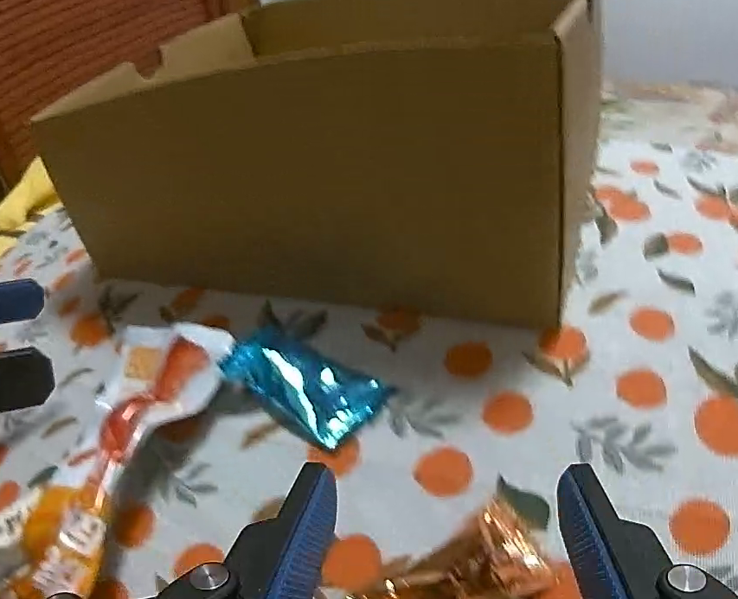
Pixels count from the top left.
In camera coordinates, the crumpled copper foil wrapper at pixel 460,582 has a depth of 5.2 inches.
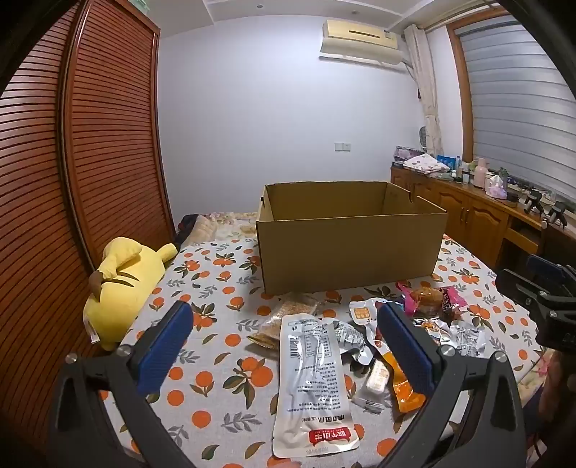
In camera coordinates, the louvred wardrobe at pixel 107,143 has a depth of 24.1 inches.
